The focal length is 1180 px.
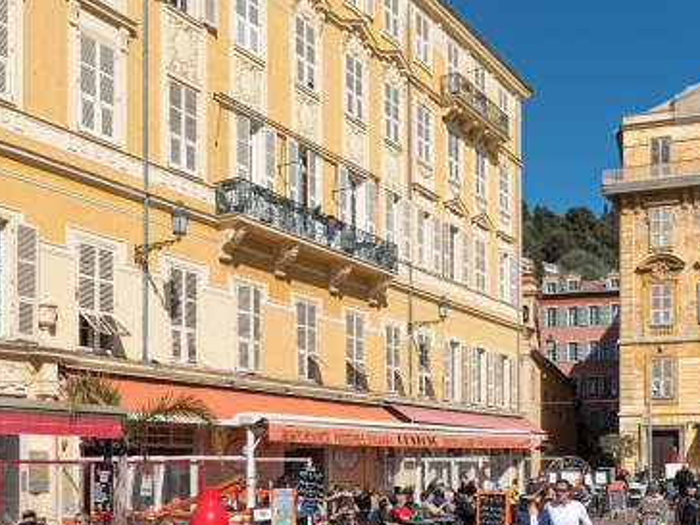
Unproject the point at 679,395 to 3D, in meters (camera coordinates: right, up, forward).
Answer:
(14.17, -5.70, 50.29)

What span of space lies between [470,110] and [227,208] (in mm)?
13572

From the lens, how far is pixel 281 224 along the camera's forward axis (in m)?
24.9

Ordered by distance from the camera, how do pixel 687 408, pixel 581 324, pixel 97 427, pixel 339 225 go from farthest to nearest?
pixel 581 324, pixel 687 408, pixel 339 225, pixel 97 427

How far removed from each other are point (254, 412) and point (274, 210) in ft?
15.6

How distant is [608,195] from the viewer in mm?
51995

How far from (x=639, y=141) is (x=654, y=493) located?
118 ft

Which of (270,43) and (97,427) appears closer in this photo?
(97,427)

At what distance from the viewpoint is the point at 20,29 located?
1850cm

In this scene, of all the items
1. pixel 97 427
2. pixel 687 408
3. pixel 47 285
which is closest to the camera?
pixel 97 427

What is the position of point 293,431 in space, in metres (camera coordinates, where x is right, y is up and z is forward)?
(-0.96, -2.88, 20.13)

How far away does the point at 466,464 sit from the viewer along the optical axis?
3509 centimetres

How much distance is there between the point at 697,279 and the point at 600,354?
719 inches

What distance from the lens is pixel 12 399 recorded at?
14.9m

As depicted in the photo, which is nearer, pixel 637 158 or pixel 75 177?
pixel 75 177

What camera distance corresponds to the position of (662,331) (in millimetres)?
50797

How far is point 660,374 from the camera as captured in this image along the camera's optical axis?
166 ft

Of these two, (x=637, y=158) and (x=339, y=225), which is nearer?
(x=339, y=225)

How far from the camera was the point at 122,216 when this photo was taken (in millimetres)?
20713

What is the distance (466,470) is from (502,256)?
7507 millimetres

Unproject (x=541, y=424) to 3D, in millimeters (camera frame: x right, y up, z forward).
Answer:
(9791, -8267, 60142)

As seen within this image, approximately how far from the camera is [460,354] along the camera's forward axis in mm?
35202

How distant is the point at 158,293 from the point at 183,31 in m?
5.09
